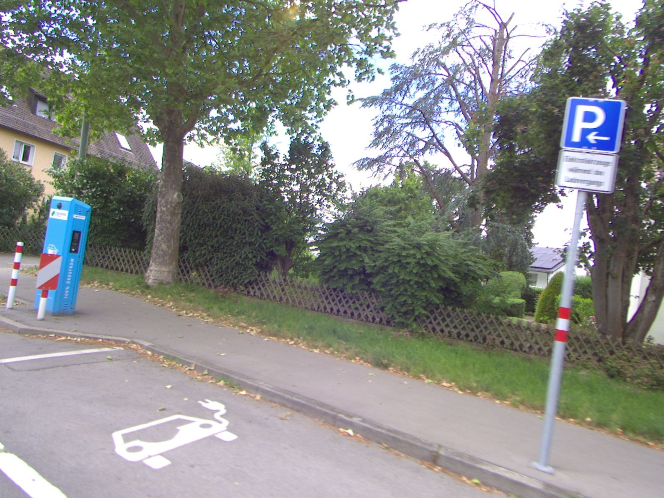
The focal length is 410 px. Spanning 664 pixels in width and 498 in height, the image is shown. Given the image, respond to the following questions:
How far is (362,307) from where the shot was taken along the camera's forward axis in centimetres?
1040

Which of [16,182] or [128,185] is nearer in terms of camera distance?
[128,185]

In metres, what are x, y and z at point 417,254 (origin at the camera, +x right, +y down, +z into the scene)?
(2.03, 0.12, 9.65)

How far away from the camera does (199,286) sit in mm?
12130

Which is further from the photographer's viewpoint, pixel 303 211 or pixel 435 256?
pixel 303 211

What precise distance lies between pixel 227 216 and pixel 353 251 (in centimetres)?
367

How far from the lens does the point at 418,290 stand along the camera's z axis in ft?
31.8

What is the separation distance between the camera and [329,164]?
12117mm

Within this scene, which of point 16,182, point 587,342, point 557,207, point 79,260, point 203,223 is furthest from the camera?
point 16,182

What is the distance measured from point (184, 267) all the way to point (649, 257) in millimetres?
12658

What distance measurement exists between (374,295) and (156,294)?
5028 millimetres

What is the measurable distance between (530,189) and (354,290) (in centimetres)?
471

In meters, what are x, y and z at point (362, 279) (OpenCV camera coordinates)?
(0.81, 0.77, 10.58)

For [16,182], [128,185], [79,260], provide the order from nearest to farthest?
[79,260], [128,185], [16,182]

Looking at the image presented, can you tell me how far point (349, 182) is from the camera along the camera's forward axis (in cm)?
1112

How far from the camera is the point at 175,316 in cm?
784

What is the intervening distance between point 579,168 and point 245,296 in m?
8.89

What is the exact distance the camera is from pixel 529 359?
8.86 meters

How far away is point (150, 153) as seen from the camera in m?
33.8

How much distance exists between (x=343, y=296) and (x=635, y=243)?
7287 mm

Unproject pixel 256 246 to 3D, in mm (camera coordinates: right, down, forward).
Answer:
(-2069, -71, 11392)

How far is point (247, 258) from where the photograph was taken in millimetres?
11304

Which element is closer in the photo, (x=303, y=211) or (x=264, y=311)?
(x=264, y=311)
